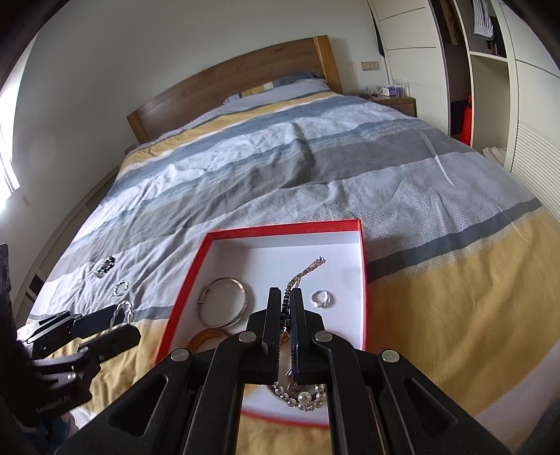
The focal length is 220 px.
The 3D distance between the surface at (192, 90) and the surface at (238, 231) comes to 175.7 cm.
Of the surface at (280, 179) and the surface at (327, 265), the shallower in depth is the surface at (327, 265).
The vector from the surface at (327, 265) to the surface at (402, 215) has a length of 12.4 cm.
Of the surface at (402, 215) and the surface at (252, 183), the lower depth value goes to the surface at (402, 215).
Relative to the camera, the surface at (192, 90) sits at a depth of 134.5 cm.
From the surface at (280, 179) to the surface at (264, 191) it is 4.4 cm.
